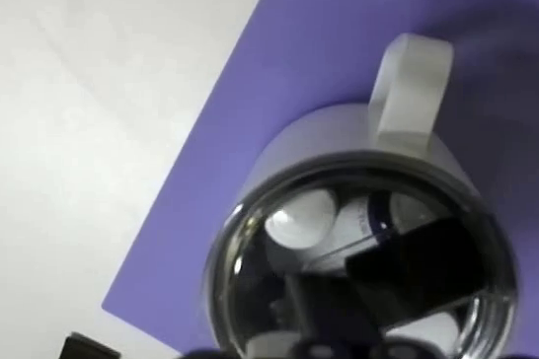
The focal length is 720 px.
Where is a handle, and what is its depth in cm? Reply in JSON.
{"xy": [414, 71], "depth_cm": 19.6}
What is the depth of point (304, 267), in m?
0.207
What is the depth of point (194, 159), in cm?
30.0
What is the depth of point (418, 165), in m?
0.190
